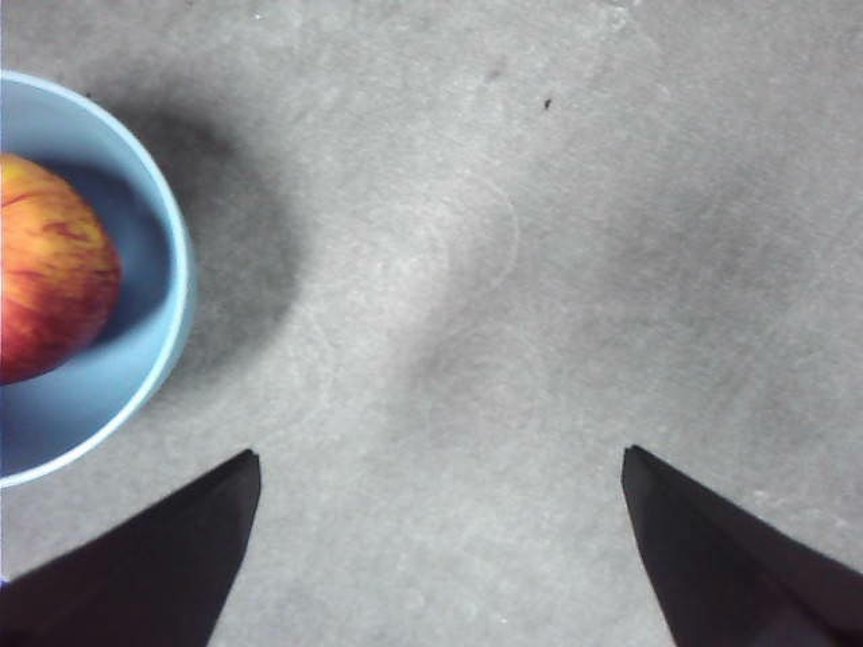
<question>How far should the end effector advance along its axis to be level with the bowl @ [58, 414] (inches)? Use a full sentence.</question>
<answer>In the pointing direction, the distance still to close between the jaws and the bowl is 2.8 inches.</answer>
<question>Say whether I should move up or down, in my camera's view, to point at the apple. Use a full sentence.</question>
<answer>The gripper, to aim squarely at the apple, must move in the image up.</answer>
<question>Which direction and how far sideways to align the fingertips with the apple (inches)? Use a full sentence.</question>
<answer>Laterally, the apple lies away from the gripper tips by 4.3 inches left.</answer>
<question>How far to the side of the end effector does the bowl lie (inches)? Use a full sentence.</question>
<answer>The lateral move that lines the hand up with the bowl is 4.9 inches left.</answer>
<question>How far must you still advance to be level with the apple (inches)? Use a full sentence.</question>
<answer>The fingertips would draw level with the apple after a forward move of 2.5 inches.</answer>
